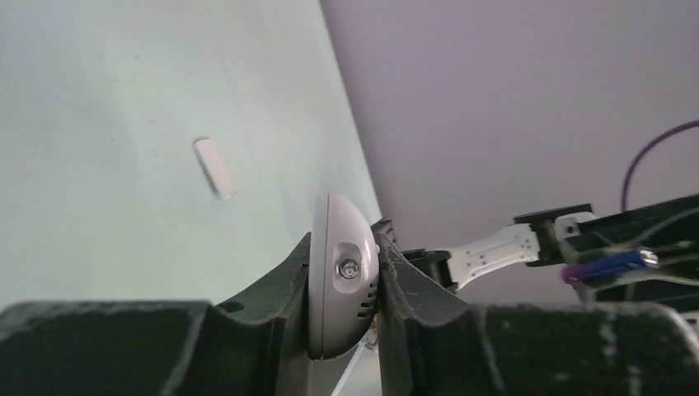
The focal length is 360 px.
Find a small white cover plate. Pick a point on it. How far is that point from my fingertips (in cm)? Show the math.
Where the fingertips would meet: pixel (348, 243), depth ≈ 14.9 cm
Small white cover plate: pixel (214, 167), depth ≈ 34.8 cm
Forward = object depth - fingertip depth = 34.8 - 14.9 = 19.9 cm
Right of the fingertips ≈ -13.4 cm
Down from the fingertips ≈ -4.9 cm
Straight-line distance = √(forward² + right² + down²) = √(19.9² + (-13.4)² + (-4.9)²) = 24.5 cm
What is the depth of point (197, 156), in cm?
33.3
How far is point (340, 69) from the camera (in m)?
0.838
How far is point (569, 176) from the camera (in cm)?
71.1
